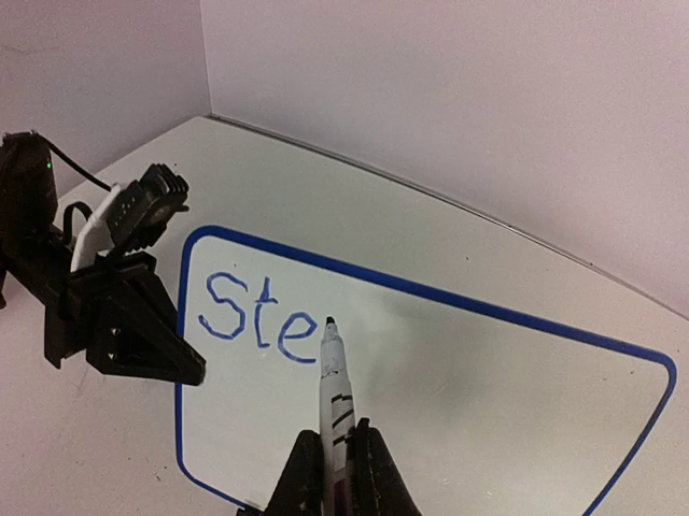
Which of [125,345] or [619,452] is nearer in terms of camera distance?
[619,452]

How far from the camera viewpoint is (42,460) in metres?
0.248

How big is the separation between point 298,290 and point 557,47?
0.444 metres

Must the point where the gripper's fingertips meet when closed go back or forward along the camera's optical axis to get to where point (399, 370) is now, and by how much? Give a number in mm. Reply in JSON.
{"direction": "forward", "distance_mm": 86}

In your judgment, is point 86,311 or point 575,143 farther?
point 575,143

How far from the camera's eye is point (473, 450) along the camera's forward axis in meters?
0.177

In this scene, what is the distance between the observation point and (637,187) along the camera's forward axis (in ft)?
1.285

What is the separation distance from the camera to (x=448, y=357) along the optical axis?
0.171 meters

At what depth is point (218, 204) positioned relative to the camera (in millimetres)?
531

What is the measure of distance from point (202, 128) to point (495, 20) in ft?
1.920

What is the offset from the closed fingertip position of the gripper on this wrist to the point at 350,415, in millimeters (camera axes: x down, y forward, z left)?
(-8, 2, -2)

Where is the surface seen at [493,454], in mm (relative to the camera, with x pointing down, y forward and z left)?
(108, 174, -88)

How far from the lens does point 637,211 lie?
0.408 metres

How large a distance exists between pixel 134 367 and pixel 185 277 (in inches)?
2.90

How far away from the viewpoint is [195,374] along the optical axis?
21.1cm

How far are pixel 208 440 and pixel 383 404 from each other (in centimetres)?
13.2

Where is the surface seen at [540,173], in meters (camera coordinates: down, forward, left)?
(-0.126, 0.479, -0.301)

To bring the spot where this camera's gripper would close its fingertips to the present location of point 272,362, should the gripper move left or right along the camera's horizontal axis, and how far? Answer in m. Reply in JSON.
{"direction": "left", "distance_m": 0.037}

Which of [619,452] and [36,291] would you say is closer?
[619,452]

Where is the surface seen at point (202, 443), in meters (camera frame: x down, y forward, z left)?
(0.131, 0.231, 0.094)

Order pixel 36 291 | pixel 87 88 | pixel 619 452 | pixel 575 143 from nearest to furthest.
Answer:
pixel 619 452 → pixel 36 291 → pixel 575 143 → pixel 87 88

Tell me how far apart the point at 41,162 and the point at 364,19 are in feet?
1.593

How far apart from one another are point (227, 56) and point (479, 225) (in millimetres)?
602

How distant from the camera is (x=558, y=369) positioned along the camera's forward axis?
157 millimetres

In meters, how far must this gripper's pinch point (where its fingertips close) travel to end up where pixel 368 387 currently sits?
0.095

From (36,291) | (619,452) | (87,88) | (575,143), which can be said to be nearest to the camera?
(619,452)

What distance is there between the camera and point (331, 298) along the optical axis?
18.2 cm
